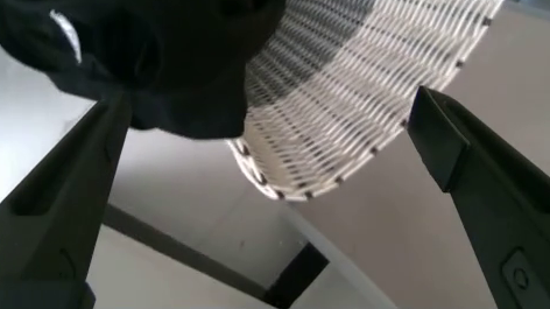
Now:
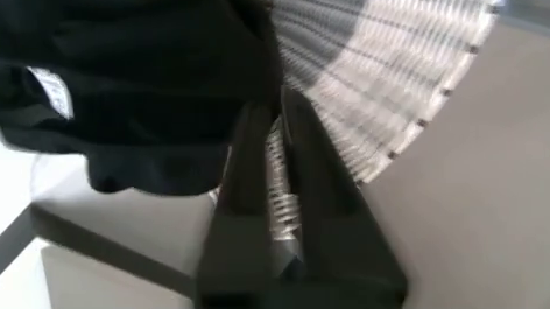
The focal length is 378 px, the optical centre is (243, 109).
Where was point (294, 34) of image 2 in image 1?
[312, 13]
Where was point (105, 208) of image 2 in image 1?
[124, 185]
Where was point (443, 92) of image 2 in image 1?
[459, 65]
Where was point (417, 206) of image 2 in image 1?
[432, 195]
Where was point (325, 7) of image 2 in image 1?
out of view
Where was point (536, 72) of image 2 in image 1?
out of view
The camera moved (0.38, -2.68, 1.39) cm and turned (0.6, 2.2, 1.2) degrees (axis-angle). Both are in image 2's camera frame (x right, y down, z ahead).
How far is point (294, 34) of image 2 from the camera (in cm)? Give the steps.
In image 1: (312, 13)
Lens distortion: small
With the camera's turn undone = (312, 13) rotated by (-0.6, -2.2, -1.2) degrees = (295, 17)
Disparity in y = 17 - 34 = -17 px
Pixels from centre = 17 - 109 = -92 px
Depth = (focal length * move down - pixels from centre * move ahead) / disparity = (378 * (-2.68) - (-92) * 1.39) / (-17) = (-1013.04 - (-127.88)) / (-17) = -885.16 / (-17) = 52.1 cm
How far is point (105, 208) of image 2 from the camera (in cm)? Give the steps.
In image 1: (124, 185)
Lens distortion: small
With the camera's turn undone = (124, 185) rotated by (-0.6, -2.2, -1.2) degrees = (109, 193)
Disparity in y = 193 - 208 = -15 px
Pixels from centre = 193 - 109 = 84 px
Depth = (focal length * move down - pixels from centre * move ahead) / disparity = (378 * (-2.68) - 84 * 1.39) / (-15) = (-1013.04 - 116.76) / (-15) = -1129.8 / (-15) = 75.3 cm
